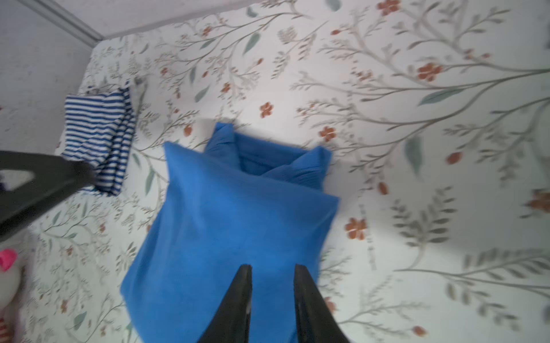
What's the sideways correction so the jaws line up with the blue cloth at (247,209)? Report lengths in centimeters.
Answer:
left: 1.7 cm
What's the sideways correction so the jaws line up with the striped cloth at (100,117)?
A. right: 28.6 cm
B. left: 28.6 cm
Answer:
B.
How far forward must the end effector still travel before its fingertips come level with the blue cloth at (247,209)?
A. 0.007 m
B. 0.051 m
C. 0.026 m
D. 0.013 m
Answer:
B.
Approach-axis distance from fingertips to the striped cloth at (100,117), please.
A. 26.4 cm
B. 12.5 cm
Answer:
A.
